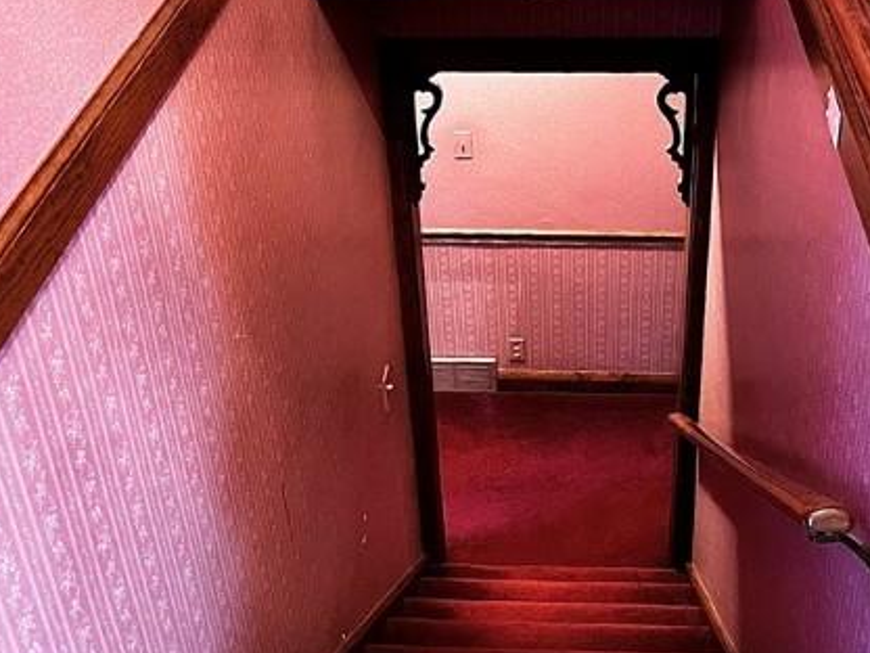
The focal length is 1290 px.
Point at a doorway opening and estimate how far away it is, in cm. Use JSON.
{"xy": [553, 294], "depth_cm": 482.3}
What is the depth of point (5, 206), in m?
1.317
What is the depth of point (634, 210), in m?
4.614
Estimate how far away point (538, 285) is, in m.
4.804
